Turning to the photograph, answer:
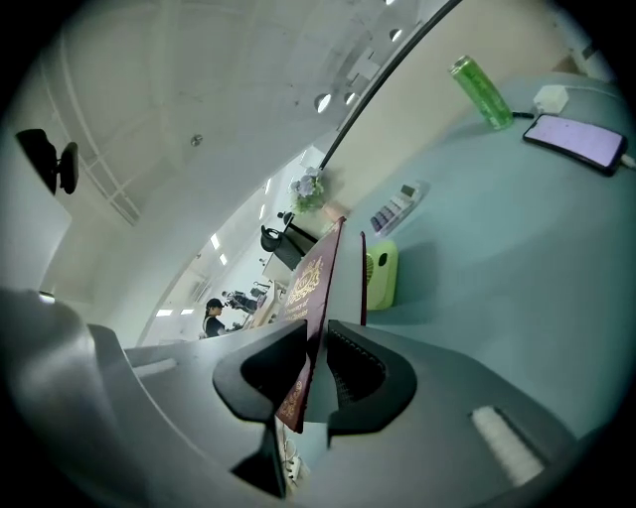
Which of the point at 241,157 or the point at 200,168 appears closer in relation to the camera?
the point at 200,168

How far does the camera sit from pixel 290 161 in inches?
144.32

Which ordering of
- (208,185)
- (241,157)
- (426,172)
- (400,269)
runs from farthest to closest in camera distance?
(241,157) → (208,185) → (426,172) → (400,269)

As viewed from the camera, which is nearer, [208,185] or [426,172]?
[426,172]

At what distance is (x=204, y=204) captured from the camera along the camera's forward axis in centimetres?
219.5

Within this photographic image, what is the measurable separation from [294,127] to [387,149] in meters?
4.462

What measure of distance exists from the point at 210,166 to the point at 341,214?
293.6cm

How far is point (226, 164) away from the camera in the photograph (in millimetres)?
2426

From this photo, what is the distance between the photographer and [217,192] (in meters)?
2.353

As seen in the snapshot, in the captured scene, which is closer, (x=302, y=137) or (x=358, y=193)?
(x=358, y=193)

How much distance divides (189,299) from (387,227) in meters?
6.322

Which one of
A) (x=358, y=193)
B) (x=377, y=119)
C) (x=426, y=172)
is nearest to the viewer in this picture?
(x=426, y=172)

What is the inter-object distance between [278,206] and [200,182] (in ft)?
13.706

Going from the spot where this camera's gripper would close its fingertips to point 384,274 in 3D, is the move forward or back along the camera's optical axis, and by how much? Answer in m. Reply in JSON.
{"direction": "forward", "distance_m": 0.119}

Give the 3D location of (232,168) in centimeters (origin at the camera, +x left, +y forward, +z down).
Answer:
(173.2, 252.8, -157.7)

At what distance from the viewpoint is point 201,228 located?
7.065 feet

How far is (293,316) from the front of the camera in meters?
0.136

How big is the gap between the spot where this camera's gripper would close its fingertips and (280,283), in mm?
2403

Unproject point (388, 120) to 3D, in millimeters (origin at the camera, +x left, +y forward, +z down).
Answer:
(-228, 380, -420)

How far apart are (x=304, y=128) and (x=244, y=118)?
78.77 inches

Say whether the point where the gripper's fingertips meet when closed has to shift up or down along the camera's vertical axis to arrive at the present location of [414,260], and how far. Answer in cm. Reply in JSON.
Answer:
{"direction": "up", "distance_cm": 3.2}

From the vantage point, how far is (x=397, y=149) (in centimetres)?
44.2

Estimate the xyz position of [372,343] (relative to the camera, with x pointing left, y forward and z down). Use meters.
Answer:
(-0.028, 0.069, 0.052)

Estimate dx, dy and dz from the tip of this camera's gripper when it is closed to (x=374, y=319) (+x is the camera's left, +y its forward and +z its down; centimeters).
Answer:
(-9.6, 11.3, 6.5)

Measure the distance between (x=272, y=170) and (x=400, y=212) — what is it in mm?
3644

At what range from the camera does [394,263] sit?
0.227 m

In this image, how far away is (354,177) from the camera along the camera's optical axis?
23.62 inches
